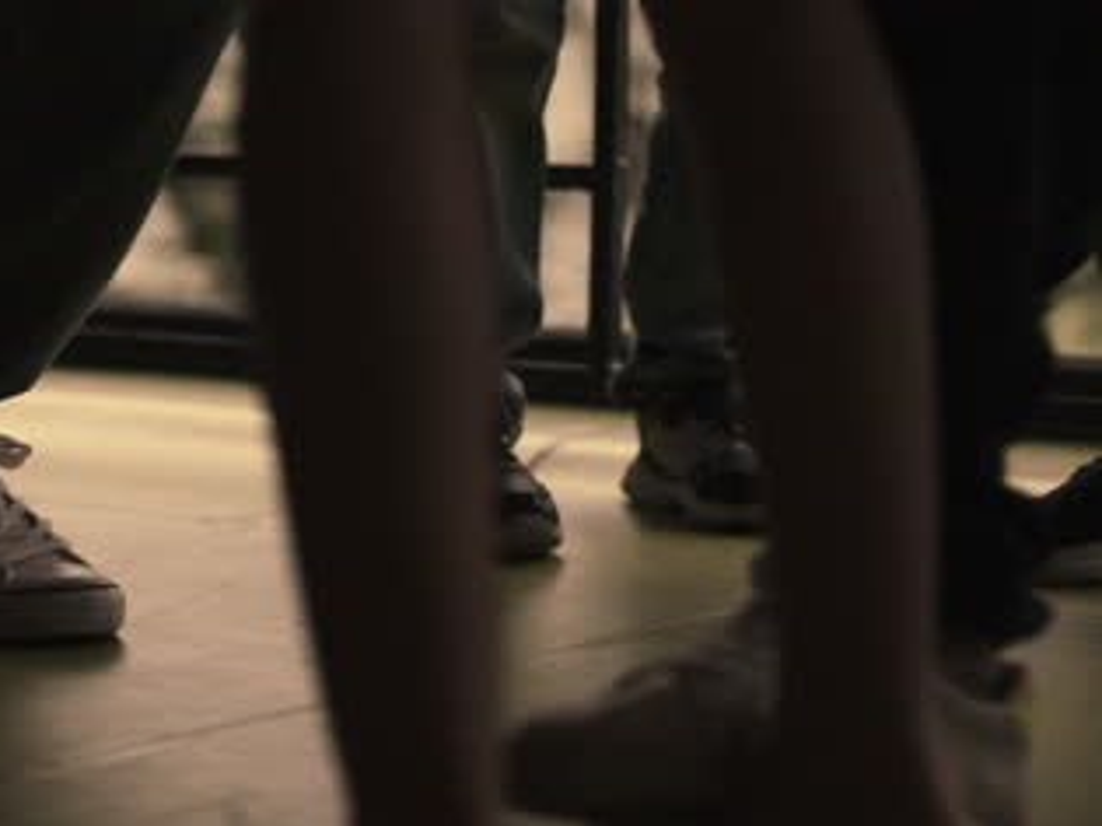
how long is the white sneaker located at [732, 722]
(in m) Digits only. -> 0.26
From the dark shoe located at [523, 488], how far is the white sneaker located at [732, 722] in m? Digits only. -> 1.03
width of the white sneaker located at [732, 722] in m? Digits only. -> 0.09
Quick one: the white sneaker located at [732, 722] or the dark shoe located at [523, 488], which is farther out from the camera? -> dark shoe
